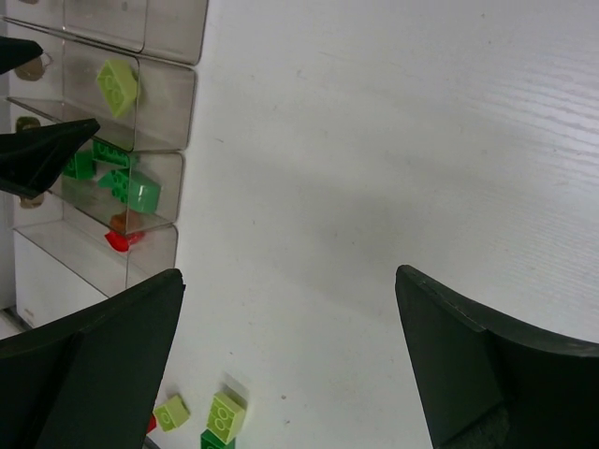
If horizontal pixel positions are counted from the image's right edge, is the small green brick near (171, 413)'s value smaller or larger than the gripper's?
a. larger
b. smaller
a.

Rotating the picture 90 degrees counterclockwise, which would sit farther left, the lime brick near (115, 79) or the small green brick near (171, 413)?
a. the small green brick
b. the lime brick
b.

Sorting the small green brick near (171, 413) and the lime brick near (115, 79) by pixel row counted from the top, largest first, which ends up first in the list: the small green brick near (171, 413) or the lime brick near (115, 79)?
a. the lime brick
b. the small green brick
b.

